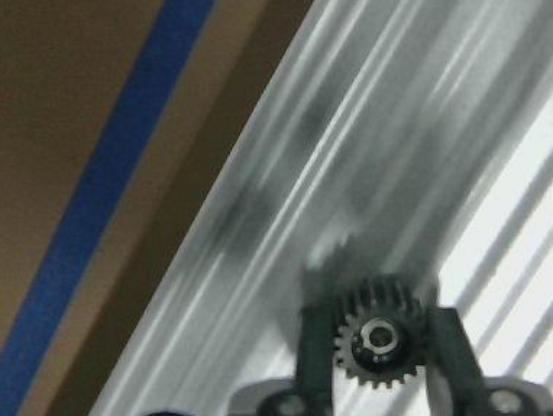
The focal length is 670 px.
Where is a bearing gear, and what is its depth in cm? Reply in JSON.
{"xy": [381, 321], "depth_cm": 14.8}
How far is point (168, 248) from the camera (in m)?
0.157
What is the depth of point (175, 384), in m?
0.161
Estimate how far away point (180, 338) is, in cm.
15.9
